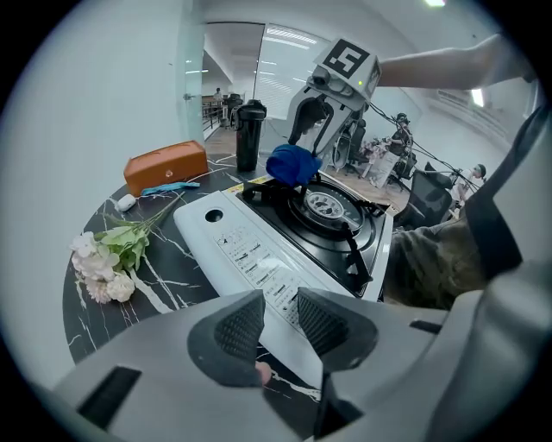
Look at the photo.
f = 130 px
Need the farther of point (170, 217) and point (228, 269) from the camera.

Of point (170, 217) and point (228, 269), the more remote from the camera is point (170, 217).

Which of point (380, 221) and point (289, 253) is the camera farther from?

Of the two, point (380, 221) and point (289, 253), the farther is point (380, 221).

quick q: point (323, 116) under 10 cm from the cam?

No

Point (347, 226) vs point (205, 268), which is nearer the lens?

Checking point (347, 226) against point (205, 268), the one with less depth is point (205, 268).

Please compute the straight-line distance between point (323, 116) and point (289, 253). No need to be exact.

In the real scene, point (323, 116) and point (289, 253) are separated by 24 cm, point to point.

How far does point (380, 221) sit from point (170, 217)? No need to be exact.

Point (170, 217) and point (380, 221) sit about 43 cm from each other.

